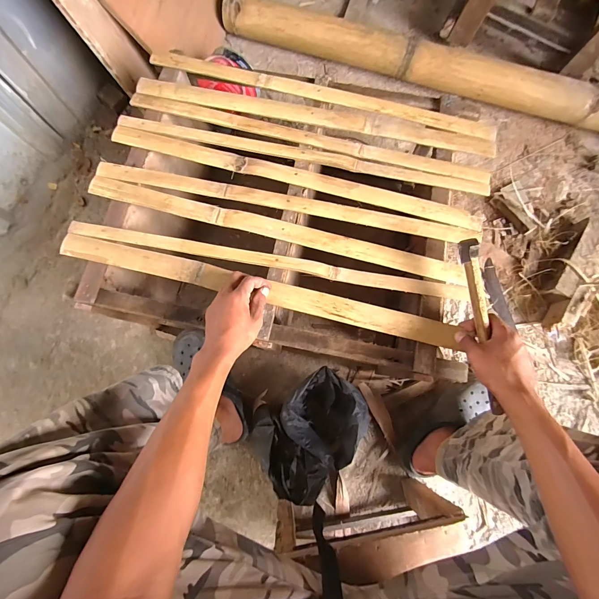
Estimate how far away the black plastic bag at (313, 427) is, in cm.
65.3
